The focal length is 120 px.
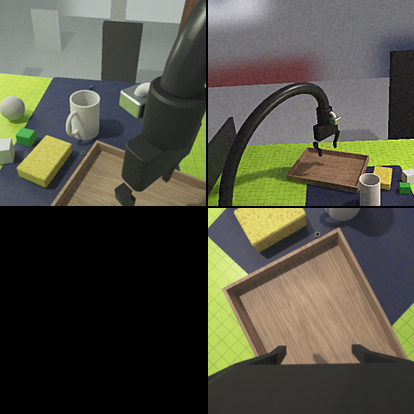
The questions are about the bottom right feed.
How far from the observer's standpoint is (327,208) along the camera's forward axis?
228 millimetres

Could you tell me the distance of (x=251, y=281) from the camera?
225mm

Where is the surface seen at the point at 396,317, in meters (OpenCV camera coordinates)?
(0.166, 0.012, 0.231)

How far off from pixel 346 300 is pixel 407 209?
0.215m

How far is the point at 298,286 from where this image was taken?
233 millimetres

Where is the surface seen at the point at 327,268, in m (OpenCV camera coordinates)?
(0.031, -0.083, 0.232)

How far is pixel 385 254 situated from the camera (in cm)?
23.3

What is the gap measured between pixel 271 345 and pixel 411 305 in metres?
0.282

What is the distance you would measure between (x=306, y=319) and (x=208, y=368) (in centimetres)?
22.1

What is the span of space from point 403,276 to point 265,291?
270 millimetres

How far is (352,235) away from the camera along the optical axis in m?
0.235

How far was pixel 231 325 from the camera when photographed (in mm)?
241

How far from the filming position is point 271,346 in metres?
0.233

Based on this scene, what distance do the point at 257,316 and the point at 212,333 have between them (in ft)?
0.329

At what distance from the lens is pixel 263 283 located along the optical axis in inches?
9.25

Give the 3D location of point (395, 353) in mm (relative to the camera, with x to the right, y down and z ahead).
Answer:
(161, 81, 226)

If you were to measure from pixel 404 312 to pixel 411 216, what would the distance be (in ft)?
0.616

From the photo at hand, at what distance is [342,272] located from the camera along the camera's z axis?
231mm
